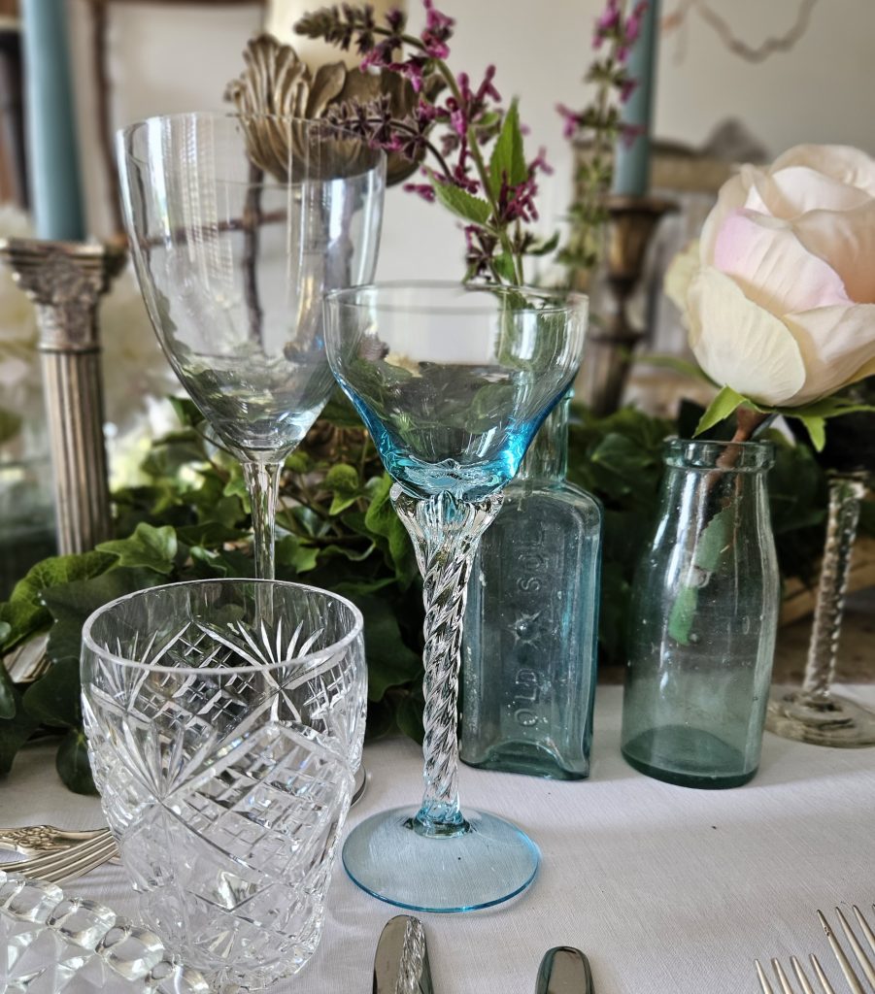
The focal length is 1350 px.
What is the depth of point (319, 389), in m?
0.399
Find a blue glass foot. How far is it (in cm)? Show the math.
Pixel: (441, 863)
Edges: (343, 859), (536, 867)
Size in pixels = sqrt((536 - 343)^2 + (867 - 859)^2) = 193 px
True size: about 5.3 cm
Depth = focal length * true size / size in pixels = 1350 * 5.3 / 193 = 37.1 cm
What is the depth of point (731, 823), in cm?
39.6
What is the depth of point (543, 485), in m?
0.410
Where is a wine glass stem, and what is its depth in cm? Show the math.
Pixel: (443, 633)
Edges: (440, 833), (446, 493)
Size in pixels = sqrt((446 - 440)^2 + (833 - 493)^2) = 340 px
True size: about 9.5 cm
Depth = focal length * true size / size in pixels = 1350 * 9.5 / 340 = 37.7 cm
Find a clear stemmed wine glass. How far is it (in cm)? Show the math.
Pixel: (446, 497)
Edges: (435, 910), (455, 283)
Size in pixels = sqrt((455 - 435)^2 + (910 - 283)^2) = 627 px
True size: about 16.5 cm
Depth = focal length * true size / size in pixels = 1350 * 16.5 / 627 = 35.5 cm
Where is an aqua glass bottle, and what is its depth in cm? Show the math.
Pixel: (535, 623)
Edges: (523, 773), (565, 400)
Size in pixels = sqrt((565 - 523)^2 + (773 - 400)^2) = 375 px
True size: about 11.6 cm
Depth = focal length * true size / size in pixels = 1350 * 11.6 / 375 = 41.8 cm
